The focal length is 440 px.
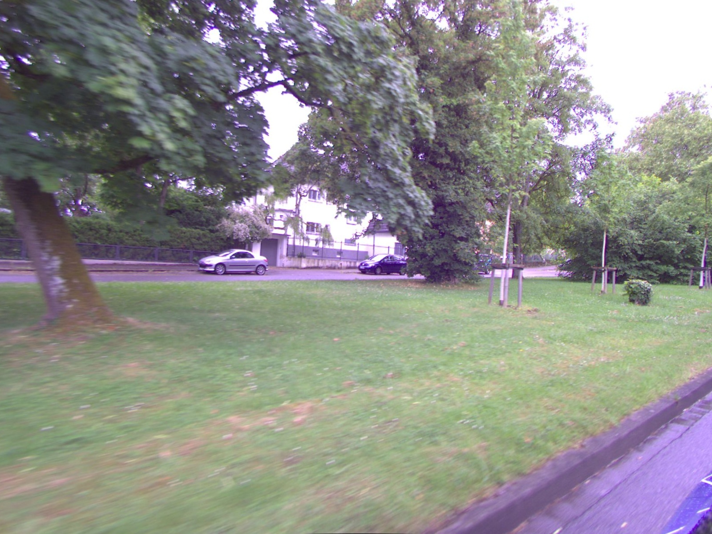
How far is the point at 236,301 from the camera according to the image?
10.6 meters

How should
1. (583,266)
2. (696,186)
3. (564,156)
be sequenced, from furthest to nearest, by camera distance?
(583,266)
(564,156)
(696,186)

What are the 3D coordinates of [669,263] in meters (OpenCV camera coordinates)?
(19.05, -0.22, 26.64)

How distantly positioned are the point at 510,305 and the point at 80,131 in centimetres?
972

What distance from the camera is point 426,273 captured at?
1842 centimetres

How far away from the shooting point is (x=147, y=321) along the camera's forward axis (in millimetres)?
6872

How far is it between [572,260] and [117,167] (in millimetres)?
30093

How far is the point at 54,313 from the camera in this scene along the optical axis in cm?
594

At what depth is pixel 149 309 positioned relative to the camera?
8510 millimetres

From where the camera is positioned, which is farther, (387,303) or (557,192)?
(557,192)

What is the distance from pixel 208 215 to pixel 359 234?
1516cm

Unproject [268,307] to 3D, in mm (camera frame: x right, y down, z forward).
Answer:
(-1917, 855, 9738)

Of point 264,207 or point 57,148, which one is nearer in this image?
point 57,148

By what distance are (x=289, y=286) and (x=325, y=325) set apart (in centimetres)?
691

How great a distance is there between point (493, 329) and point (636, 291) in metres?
8.97

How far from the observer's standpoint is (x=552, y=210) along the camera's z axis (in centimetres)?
2640

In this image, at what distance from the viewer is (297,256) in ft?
109

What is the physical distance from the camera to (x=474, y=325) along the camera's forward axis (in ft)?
26.0

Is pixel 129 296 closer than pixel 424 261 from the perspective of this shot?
Yes

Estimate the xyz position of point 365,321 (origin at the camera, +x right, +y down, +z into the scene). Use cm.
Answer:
(18, 98, 838)

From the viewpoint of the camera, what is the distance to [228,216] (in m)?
32.3

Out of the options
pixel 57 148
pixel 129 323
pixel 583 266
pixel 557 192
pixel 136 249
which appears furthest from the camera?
pixel 583 266

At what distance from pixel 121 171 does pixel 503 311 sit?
8.05 m
